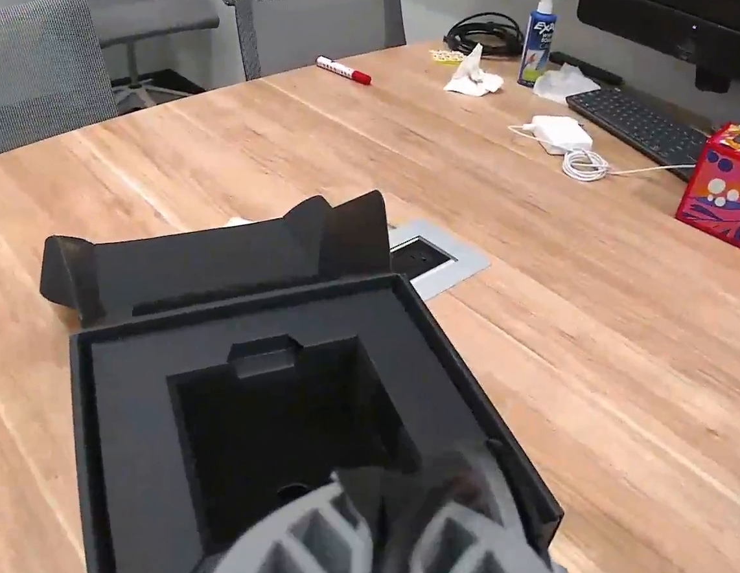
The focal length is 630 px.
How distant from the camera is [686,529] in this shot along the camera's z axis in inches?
18.61

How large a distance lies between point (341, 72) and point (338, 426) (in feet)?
2.96

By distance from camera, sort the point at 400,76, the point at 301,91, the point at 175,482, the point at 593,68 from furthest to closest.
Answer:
the point at 593,68 → the point at 400,76 → the point at 301,91 → the point at 175,482

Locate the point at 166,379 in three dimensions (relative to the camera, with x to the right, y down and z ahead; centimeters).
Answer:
(-12.1, 5.4, 37.0)

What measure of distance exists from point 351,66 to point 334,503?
48.27 inches

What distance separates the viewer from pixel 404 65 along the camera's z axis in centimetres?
126.8

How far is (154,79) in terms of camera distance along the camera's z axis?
2.82m

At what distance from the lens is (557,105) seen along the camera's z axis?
116.9 centimetres

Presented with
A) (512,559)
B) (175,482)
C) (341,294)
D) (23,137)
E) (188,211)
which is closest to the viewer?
(512,559)

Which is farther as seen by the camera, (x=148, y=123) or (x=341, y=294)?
(x=148, y=123)

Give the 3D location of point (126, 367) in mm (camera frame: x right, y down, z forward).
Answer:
(-147, 48, 373)

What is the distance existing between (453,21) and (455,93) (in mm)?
518

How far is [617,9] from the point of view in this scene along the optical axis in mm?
1107

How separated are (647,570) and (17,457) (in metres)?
0.50

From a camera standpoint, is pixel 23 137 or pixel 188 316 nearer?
pixel 188 316

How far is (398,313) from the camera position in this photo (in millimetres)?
432

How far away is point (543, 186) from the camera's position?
2.961 ft

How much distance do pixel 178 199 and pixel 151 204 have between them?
34 mm

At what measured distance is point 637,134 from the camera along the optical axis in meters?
1.05

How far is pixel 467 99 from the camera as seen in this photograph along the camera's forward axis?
1.15 m

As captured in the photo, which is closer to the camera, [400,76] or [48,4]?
[48,4]

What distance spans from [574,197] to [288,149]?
0.42 meters

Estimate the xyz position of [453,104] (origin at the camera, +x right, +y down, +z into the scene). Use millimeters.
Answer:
(149, -328, 1127)
